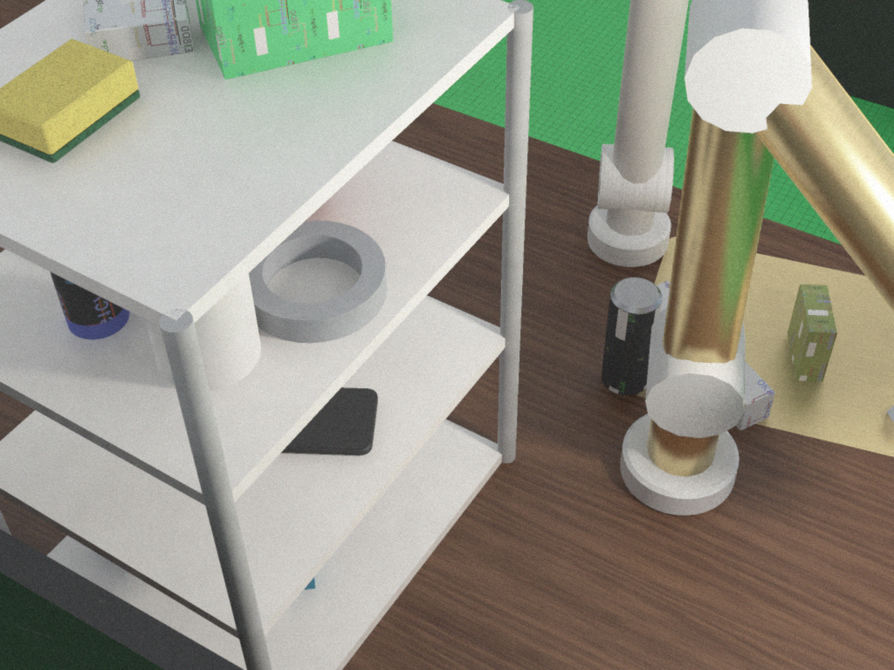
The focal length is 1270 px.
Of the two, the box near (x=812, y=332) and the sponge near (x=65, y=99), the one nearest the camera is the sponge.
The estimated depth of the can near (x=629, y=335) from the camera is 1.31 m.
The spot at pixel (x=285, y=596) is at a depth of 0.99 m.
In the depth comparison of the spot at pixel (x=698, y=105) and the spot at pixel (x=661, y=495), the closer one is the spot at pixel (x=698, y=105).
